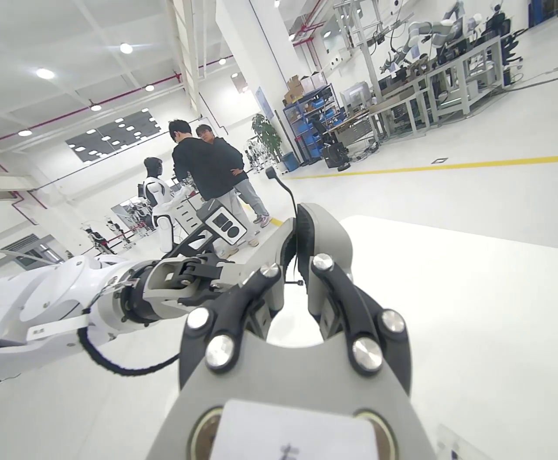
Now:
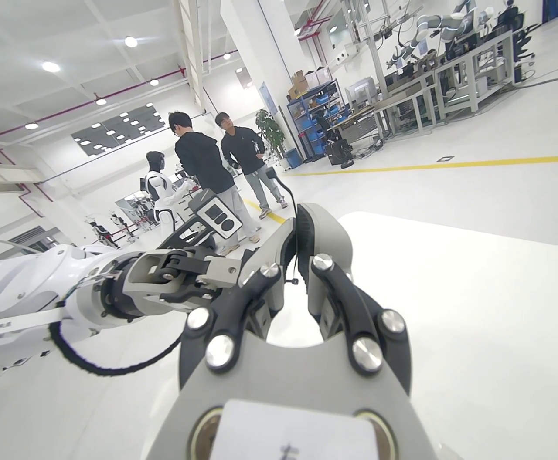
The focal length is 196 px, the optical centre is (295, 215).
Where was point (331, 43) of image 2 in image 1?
[326, 48]
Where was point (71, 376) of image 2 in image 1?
[68, 386]
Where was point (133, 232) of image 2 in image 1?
[129, 238]
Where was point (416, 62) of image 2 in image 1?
[408, 66]
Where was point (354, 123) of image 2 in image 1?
[349, 126]
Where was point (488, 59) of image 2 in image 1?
[478, 62]
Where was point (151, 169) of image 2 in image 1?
[148, 175]
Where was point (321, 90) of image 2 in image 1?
[316, 95]
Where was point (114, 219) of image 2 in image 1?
[110, 225]
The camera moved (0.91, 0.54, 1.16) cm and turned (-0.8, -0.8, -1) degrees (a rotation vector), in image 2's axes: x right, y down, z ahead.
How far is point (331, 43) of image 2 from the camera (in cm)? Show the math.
In image 1: (326, 48)
Lens distortion: small
Without the rotation = (326, 48) rotated by (0.8, 0.8, 1) degrees = (332, 43)
Disparity in x = 332 - 331 = 1 px, too small to triangulate
Depth ≈ 548.4 cm
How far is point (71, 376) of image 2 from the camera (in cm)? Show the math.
In image 1: (68, 386)
Lens distortion: too large to triangulate
Depth ≈ 174.5 cm
